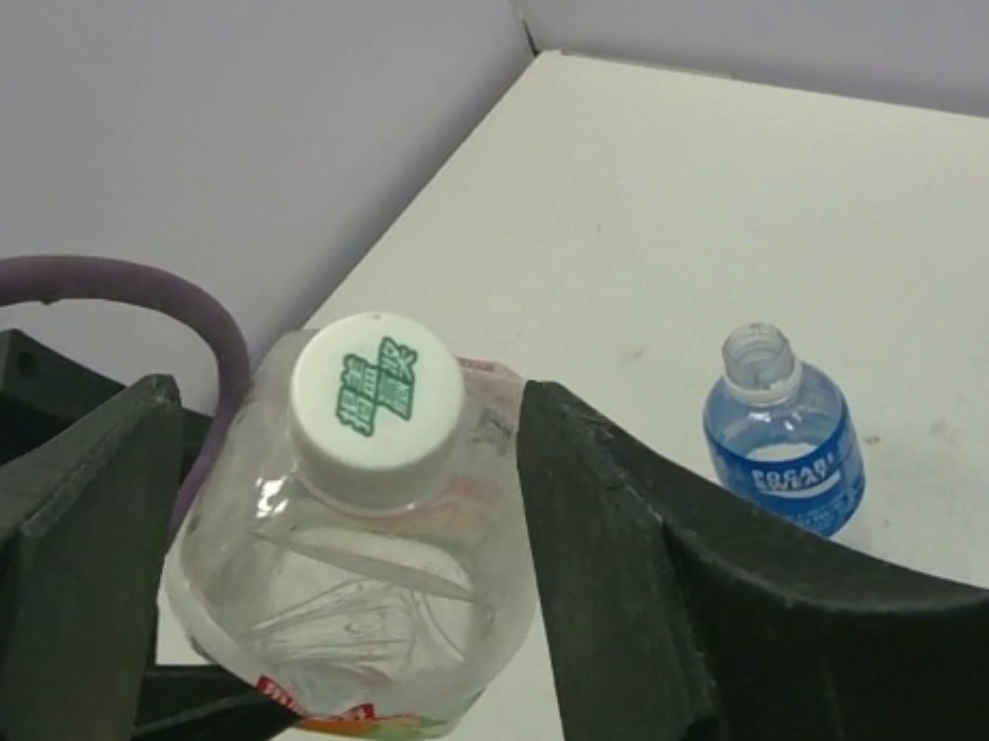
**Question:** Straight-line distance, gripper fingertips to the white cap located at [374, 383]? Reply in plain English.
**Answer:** It measures 0.7 cm.

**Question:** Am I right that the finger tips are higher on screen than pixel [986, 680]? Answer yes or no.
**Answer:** Yes.

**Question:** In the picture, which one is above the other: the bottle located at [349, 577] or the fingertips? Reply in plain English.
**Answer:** In the picture, the fingertips are above the bottle located at [349, 577].

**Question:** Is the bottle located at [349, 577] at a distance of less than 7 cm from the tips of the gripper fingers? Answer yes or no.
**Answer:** Yes.

